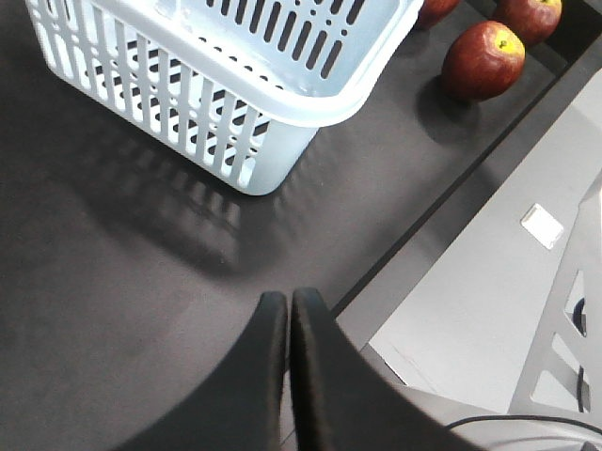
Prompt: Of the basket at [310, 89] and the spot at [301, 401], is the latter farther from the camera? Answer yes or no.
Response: no

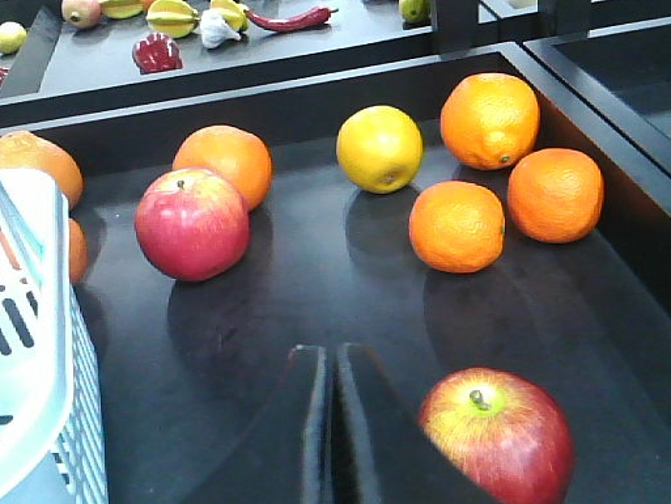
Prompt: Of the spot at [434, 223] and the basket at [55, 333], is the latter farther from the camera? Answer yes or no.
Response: no

